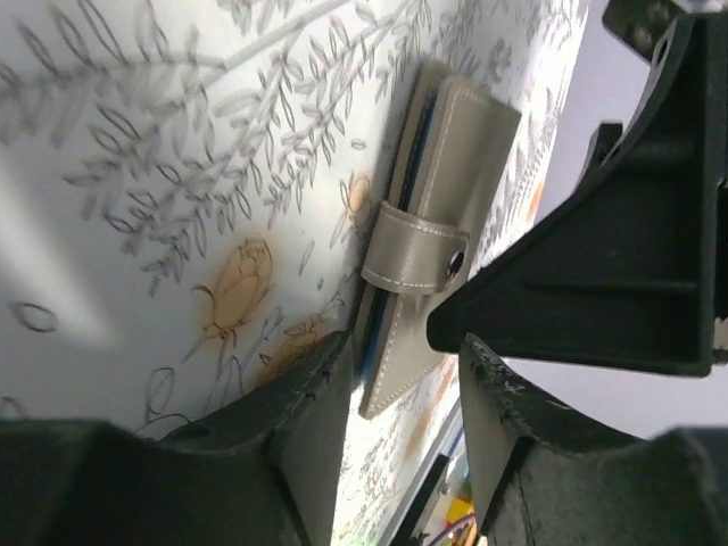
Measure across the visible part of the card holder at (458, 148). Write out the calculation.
Real span: about 11.1 cm
Edge pixels: (369, 417), (473, 84)
Apparent span = sqrt((473 - 369)^2 + (417 - 84)^2) = 349 px
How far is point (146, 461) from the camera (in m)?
0.040
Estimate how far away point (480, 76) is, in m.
0.180
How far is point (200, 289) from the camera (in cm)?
8.7
